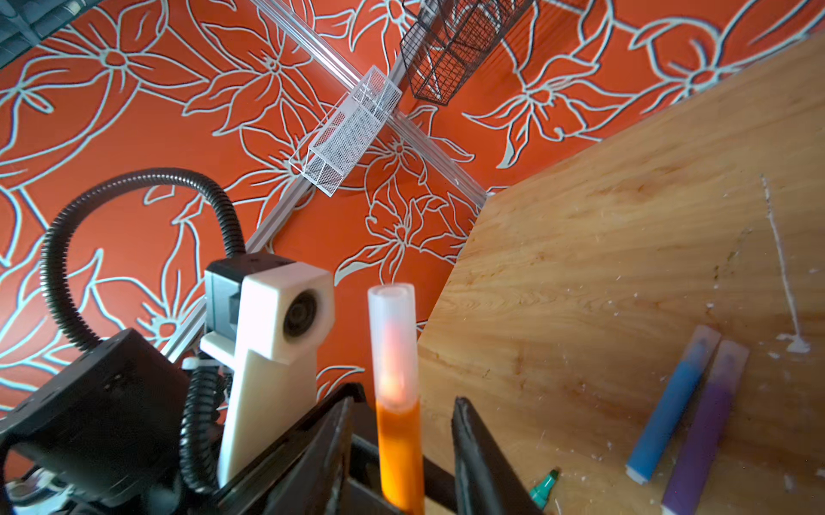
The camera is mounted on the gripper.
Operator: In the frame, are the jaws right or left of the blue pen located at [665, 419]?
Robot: Left
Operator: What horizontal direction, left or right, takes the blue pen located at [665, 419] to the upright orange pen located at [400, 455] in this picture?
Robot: Left
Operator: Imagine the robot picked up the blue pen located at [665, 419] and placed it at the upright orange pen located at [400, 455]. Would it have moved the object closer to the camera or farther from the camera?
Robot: Closer
